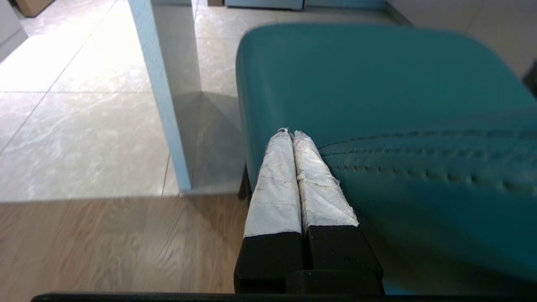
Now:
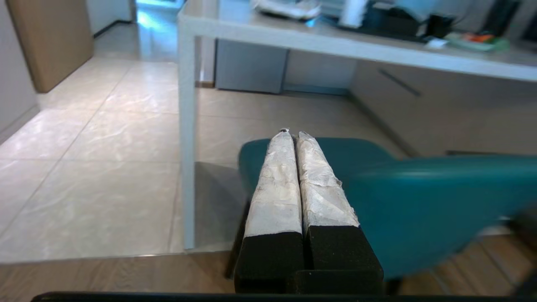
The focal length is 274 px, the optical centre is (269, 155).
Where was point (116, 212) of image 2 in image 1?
[107, 148]
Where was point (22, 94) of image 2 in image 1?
out of view
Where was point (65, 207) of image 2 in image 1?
[52, 144]
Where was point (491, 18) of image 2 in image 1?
out of view
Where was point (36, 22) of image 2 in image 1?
out of view
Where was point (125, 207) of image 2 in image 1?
[116, 144]
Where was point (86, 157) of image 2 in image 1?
[76, 88]
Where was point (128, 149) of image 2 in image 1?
[122, 79]
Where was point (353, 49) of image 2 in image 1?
out of view
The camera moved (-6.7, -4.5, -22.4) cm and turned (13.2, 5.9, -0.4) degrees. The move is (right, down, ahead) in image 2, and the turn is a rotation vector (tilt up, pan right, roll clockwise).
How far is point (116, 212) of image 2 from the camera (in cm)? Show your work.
Match in image 1: (107, 148)
Lens distortion: small
Corrected for the turn = (107, 148) rotated by (-13.2, -5.9, 0.4) degrees = (62, 212)
Parallax in x = 62 - 116 = -54 px
Pixels from centre = 62 - 269 = -207 px
Depth = (focal length · move right - pixels from centre · move ahead) / parallax = (274 · (-6.7) - (-207) · (-22.4)) / (-54) = (-1835.8 - 4636.8) / (-54) = -6472.6 / (-54) = 119.9 cm
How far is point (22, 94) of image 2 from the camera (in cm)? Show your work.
Match in image 1: out of view, so can't triangulate
Depth by eye ≈ 154.8 cm
